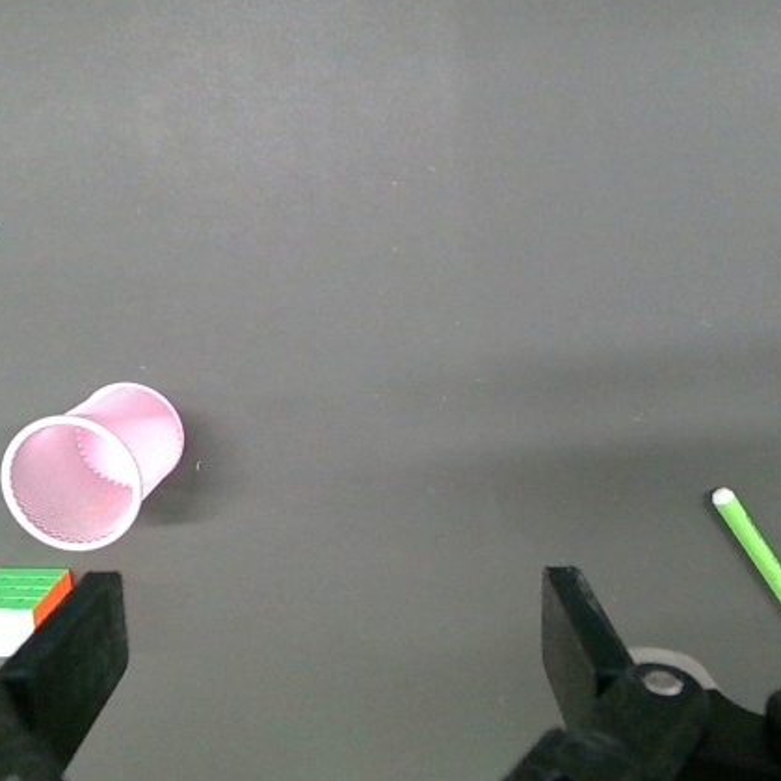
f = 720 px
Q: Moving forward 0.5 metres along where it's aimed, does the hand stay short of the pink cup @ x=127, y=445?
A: No
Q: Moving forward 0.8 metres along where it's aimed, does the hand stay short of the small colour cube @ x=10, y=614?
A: No
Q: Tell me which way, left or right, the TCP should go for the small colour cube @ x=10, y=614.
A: Left
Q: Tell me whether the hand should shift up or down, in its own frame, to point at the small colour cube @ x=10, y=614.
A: Down
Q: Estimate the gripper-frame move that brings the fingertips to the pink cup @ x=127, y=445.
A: Left: 5.9 inches / down: 1.1 inches / forward: 11.4 inches
